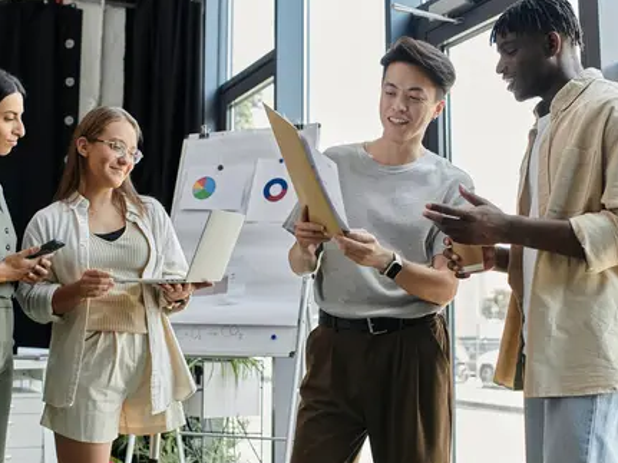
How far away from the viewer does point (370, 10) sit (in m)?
3.09

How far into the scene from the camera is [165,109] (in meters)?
4.46

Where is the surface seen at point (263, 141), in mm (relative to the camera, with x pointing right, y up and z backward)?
(-162, 319, -2808)

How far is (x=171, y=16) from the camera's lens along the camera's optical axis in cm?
456

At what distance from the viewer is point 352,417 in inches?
62.1

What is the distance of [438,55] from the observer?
5.44 ft

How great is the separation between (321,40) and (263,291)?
4.43 ft

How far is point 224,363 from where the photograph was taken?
10.9ft

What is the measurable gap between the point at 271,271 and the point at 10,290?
41.8 inches

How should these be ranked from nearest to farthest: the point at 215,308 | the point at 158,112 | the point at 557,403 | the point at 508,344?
the point at 557,403, the point at 508,344, the point at 215,308, the point at 158,112

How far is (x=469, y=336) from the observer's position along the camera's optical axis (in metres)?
2.55

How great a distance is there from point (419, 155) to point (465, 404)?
1.16 metres

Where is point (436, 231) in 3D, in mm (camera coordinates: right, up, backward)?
(261, 0, -1636)

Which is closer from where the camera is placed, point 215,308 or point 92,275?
point 92,275

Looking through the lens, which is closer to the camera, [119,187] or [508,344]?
[508,344]

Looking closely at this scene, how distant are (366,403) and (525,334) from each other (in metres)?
0.40

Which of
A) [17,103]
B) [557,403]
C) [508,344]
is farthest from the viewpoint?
[17,103]

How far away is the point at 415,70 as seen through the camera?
5.40ft

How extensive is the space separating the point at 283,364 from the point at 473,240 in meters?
2.38

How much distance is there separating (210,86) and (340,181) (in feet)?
9.22

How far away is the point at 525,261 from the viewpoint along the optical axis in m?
1.35

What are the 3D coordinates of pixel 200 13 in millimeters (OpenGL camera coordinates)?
(-594, 1187, -4331)

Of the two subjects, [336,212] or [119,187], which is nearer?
[336,212]
